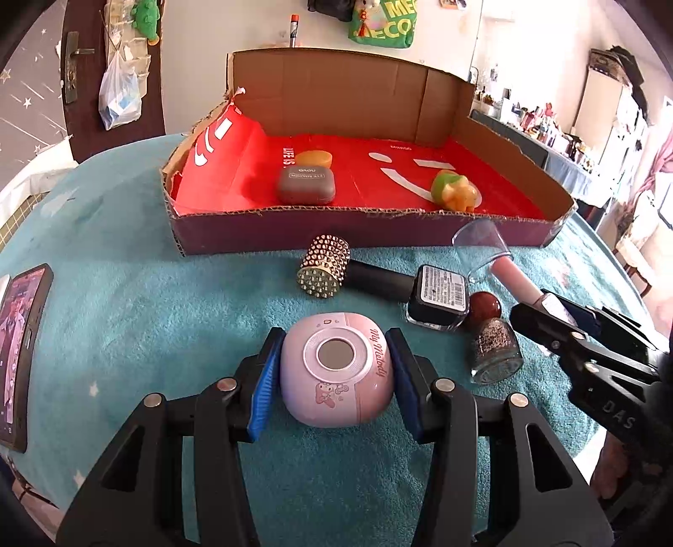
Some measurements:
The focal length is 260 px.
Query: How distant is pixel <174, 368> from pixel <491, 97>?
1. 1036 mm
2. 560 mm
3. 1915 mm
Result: 3
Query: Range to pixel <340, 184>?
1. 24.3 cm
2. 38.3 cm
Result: 1
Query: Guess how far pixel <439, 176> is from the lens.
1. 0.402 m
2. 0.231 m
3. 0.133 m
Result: 2
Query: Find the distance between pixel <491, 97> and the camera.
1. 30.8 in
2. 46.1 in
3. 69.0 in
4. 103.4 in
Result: 2
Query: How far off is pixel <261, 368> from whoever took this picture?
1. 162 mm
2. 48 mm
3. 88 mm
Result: 3
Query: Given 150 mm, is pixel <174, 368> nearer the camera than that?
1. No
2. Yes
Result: 2
